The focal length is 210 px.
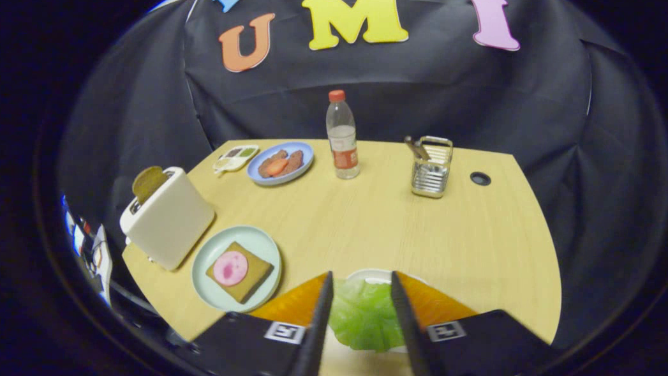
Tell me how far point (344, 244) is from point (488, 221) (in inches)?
10.91

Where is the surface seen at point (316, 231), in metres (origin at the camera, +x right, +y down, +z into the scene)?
(-0.034, 0.093, 0.380)

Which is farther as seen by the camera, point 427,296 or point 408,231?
point 408,231

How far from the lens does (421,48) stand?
0.446 m

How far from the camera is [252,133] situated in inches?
35.36

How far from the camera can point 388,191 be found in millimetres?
433

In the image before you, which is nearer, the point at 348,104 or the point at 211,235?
the point at 211,235

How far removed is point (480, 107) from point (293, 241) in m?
0.704

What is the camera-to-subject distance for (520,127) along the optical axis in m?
0.464

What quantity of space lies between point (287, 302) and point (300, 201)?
14.39 inches

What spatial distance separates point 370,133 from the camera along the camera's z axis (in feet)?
2.370

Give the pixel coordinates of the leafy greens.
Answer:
(363, 321)

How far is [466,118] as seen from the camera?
0.547m

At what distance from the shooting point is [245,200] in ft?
1.622

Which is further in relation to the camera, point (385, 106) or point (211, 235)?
point (385, 106)

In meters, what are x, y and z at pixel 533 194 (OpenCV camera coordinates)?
(0.462, 0.021, 0.310)

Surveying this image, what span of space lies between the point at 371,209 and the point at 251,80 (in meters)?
0.794

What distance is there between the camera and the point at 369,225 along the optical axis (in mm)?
371
